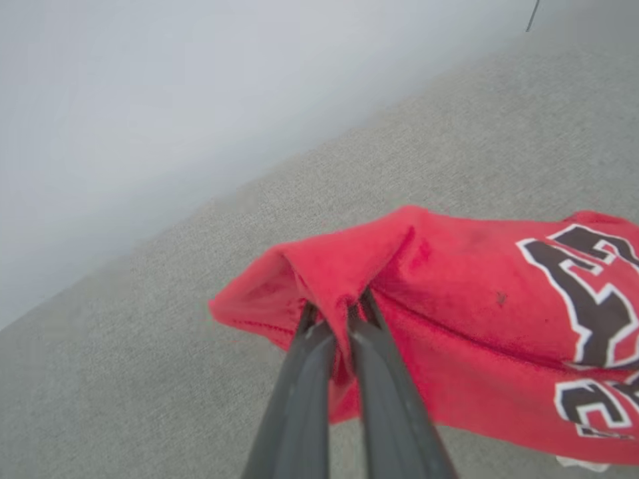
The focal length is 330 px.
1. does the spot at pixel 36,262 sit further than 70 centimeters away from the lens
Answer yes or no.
no
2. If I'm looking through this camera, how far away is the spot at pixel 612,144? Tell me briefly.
26.9 centimeters.
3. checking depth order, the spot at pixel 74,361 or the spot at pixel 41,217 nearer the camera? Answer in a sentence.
It's the spot at pixel 74,361.
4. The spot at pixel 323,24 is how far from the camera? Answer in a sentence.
The camera is 37.8 centimeters from the spot at pixel 323,24.
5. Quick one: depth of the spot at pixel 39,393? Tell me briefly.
About 26.7 centimeters from the camera.
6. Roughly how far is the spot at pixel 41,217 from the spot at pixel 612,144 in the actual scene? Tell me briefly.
Roughly 60.5 centimeters.
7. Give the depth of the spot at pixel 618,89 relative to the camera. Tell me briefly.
Looks like 30.1 centimeters.
